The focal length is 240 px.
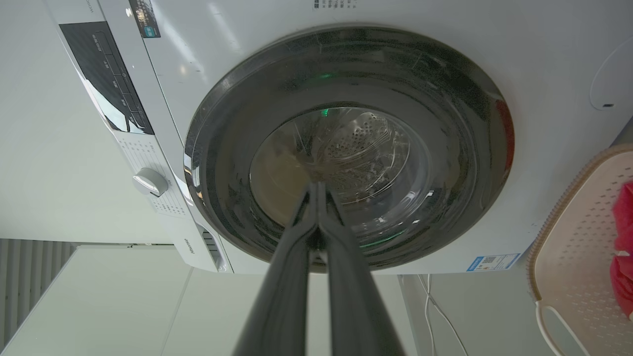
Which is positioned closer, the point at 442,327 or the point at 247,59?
the point at 247,59

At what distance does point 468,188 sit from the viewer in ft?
1.236

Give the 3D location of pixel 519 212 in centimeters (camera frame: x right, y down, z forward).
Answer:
(41.1, 8.0, 47.5)

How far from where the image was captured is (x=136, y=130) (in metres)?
0.373

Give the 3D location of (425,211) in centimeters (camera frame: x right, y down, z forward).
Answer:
(19.8, 6.9, 43.4)

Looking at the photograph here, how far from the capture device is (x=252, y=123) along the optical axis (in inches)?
12.25

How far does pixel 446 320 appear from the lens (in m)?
1.002

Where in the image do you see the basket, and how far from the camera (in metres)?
(568,247), 0.391 metres

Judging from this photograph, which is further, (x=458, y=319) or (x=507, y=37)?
(x=458, y=319)

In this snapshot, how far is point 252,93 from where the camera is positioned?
277mm

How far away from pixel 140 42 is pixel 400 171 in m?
0.425

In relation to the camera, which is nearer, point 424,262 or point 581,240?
point 581,240

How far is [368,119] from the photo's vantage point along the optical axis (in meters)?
0.389

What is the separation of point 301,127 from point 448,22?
225 mm

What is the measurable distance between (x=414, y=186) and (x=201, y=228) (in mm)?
430

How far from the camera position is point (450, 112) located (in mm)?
302

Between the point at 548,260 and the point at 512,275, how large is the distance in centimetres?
30.7

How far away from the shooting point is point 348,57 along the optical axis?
253 millimetres
